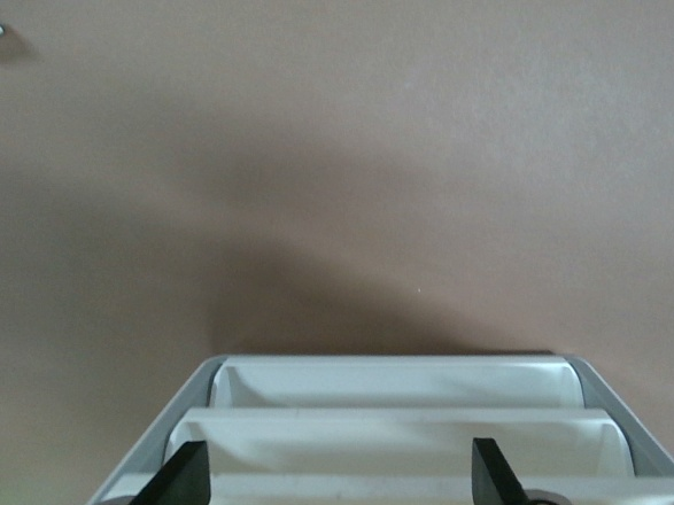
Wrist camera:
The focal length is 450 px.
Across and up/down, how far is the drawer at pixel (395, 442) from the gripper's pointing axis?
right 2.4 cm, down 3.8 cm

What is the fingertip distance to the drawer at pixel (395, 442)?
9.6 cm

